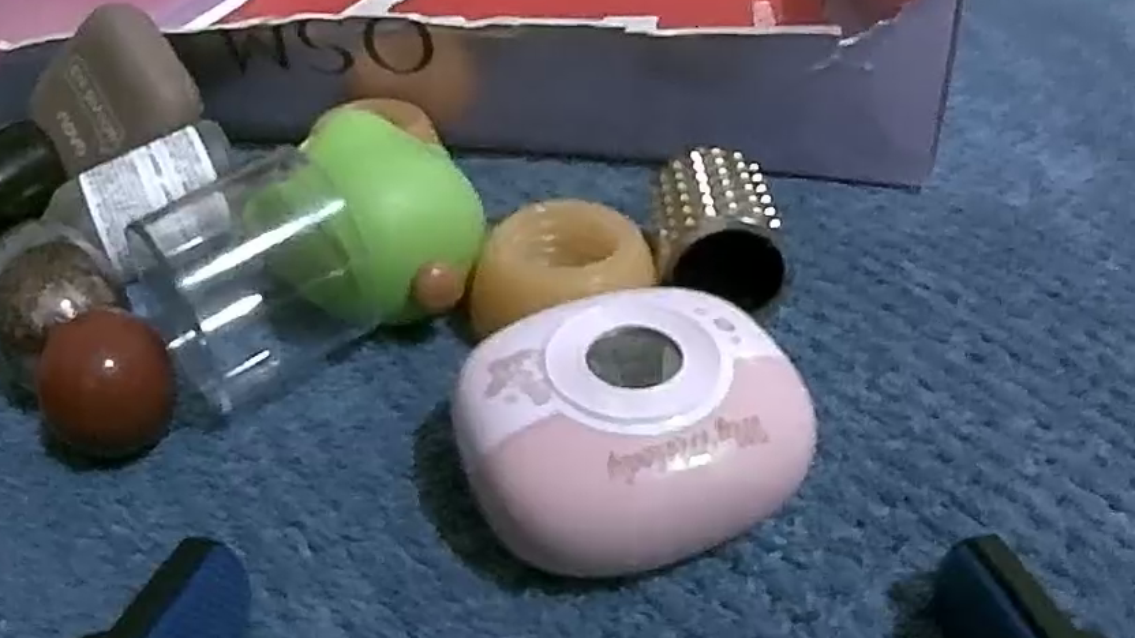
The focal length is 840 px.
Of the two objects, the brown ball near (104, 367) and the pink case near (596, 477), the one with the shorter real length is the brown ball.
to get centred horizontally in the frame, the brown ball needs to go right.
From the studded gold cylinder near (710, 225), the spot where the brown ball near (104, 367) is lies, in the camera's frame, 10.3cm to the left, 2.5cm down and 2.4cm back.
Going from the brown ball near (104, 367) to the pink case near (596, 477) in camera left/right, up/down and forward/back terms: 8.2cm to the right, 1.2cm down and 1.8cm back.
